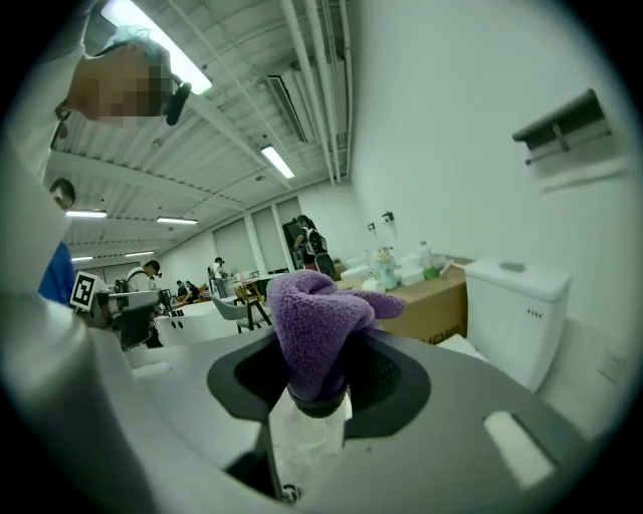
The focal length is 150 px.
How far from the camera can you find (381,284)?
719 millimetres

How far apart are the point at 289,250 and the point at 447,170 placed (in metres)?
4.140

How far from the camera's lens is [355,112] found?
5.170ft

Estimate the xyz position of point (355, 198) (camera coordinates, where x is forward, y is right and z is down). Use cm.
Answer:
(386.3, 85.5, -142.3)

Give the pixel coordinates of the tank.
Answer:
(517, 310)

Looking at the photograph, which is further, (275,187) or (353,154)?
(275,187)

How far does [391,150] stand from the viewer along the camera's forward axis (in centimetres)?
118.2

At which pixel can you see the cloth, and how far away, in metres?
(316, 321), 0.074 metres

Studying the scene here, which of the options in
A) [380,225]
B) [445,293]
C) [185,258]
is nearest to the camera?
[445,293]

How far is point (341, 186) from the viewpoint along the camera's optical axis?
394.8cm

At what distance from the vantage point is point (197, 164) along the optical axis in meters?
1.973

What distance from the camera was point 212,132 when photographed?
1516 mm

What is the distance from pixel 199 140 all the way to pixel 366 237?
3863 mm

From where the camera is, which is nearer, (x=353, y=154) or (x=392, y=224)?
(x=392, y=224)

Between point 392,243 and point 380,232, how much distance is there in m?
0.526

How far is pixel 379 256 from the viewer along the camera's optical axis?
2.439ft

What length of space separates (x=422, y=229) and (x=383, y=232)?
49.62 inches

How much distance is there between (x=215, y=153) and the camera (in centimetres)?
194.2

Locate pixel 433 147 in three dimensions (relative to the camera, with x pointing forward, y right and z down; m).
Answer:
(0.662, 0.642, -0.609)
